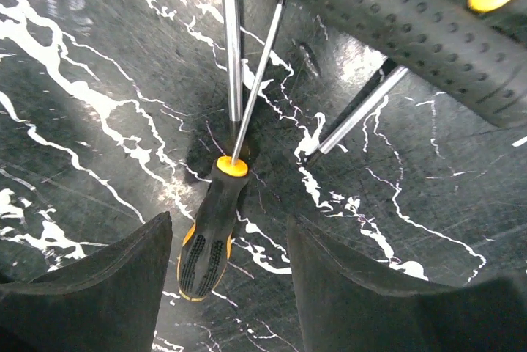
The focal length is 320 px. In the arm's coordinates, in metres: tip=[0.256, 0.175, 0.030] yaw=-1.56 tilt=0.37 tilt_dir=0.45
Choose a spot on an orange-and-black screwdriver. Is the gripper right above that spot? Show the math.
Orange-and-black screwdriver: pixel (207, 243)
Where the gripper would land: (228, 219)
Error right in the picture ≈ -0.010 m
Error up in the picture ≈ -0.013 m
Picture right, in the arm's axes = (cos(yaw), sin(yaw)) = (cos(-1.56), sin(-1.56)) = (0.011, -1.000)
Picture up, in the arm's axes = (-sin(yaw), cos(yaw)) = (1.000, 0.011)
Move = error right * picture right + error up * picture up = -0.010 * (0.011, -1.000) + (-0.013) * (1.000, 0.011) = (-0.013, 0.010) m
Goal = tip + move = (0.256, 0.175) + (-0.013, 0.010) = (0.243, 0.185) m
Length of the move = sqrt((-0.013)^2 + 0.010^2) = 0.016 m
Lined up (within 0.02 m)? 0.016 < 0.02, so yes
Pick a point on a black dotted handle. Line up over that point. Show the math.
Black dotted handle: pixel (427, 33)
Where the gripper would land: (228, 219)
Error right in the picture ≈ 0.058 m
Error up in the picture ≈ 0.083 m
Picture right, in the arm's axes = (cos(yaw), sin(yaw)) = (cos(-1.56), sin(-1.56)) = (0.011, -1.000)
Picture up, in the arm's axes = (-sin(yaw), cos(yaw)) = (1.000, 0.011)
Move = error right * picture right + error up * picture up = 0.058 * (0.011, -1.000) + 0.083 * (1.000, 0.011) = (0.084, -0.057) m
Goal = tip + move = (0.256, 0.175) + (0.084, -0.057) = (0.340, 0.118) m
Length of the move = sqrt(0.084^2 + (-0.057)^2) = 0.102 m
Lined up before moving (within 0.02 m)? 0.102 >= 0.02, so no
